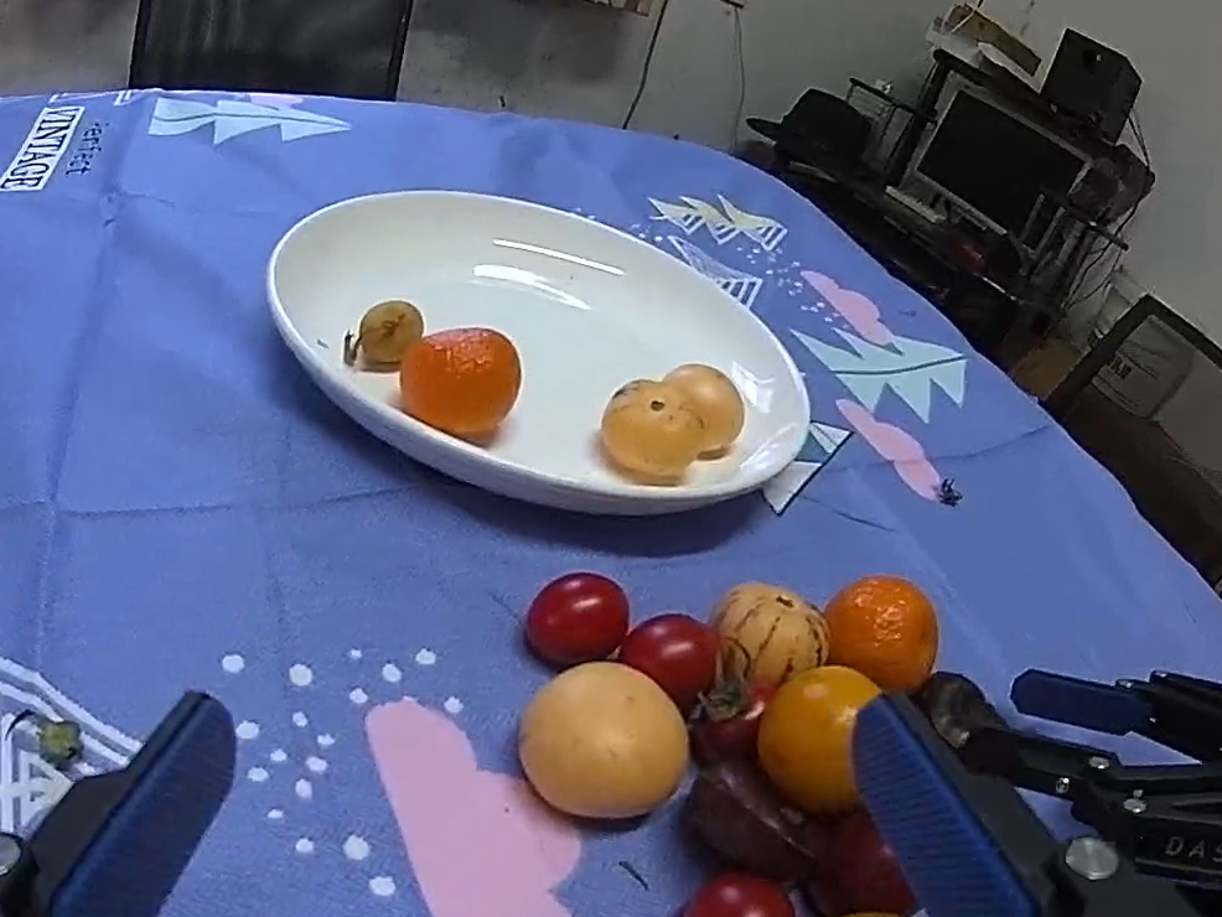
The pale yellow round fruit near (x=605, y=745): how wide?
(a) 77 mm
(b) 132 mm
(c) 45 mm
(d) 26 mm
c
Between the tangerine near (x=461, y=376) and the pale yellow round fruit near (x=605, y=745), which is at greater depth?
(a) the pale yellow round fruit
(b) the tangerine
b
Nearer to camera: the white oval plate, or the striped pale fruit near (x=771, y=633)?
(a) the striped pale fruit
(b) the white oval plate
a
